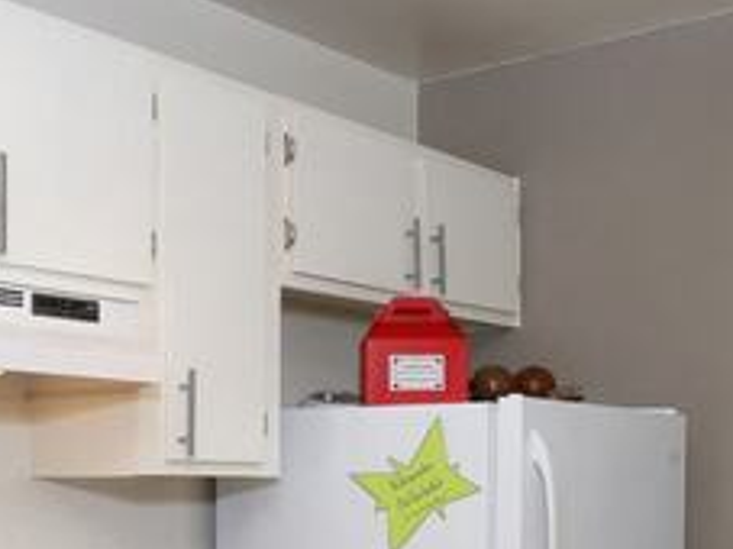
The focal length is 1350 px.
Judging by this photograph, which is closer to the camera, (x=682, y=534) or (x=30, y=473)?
(x=30, y=473)

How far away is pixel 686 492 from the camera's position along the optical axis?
11.1 feet

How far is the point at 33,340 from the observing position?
2.28 m

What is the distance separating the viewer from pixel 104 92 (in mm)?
2508

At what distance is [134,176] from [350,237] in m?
0.71

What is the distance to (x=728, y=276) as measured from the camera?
135 inches

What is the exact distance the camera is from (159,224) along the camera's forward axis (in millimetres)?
2598

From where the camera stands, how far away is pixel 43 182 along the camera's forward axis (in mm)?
2356

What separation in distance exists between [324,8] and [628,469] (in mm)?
1302

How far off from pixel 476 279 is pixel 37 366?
60.4 inches

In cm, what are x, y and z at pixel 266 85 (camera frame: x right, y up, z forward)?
(-26, 47, 343)

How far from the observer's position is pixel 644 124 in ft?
11.8

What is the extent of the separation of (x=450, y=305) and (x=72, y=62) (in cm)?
134

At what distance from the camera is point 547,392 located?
3.14 m

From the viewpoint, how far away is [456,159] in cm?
358

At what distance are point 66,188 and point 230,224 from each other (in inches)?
18.2

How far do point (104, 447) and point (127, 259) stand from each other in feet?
1.28

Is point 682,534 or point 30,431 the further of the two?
point 682,534

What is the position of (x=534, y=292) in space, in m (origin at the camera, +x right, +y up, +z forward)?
(0.44, -0.05, 3.72)

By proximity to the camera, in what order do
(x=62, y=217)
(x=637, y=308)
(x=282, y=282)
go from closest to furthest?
(x=62, y=217) → (x=282, y=282) → (x=637, y=308)

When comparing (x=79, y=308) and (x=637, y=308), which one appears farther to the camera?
(x=637, y=308)

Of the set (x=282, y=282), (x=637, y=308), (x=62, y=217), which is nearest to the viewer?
(x=62, y=217)

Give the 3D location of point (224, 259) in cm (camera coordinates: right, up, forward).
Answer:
(-29, 3, 275)
